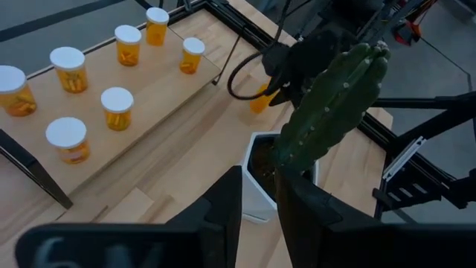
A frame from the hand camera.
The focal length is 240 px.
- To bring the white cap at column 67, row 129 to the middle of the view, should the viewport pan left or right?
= left
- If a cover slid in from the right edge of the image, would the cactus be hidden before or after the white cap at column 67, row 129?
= before
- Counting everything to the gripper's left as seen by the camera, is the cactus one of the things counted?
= no
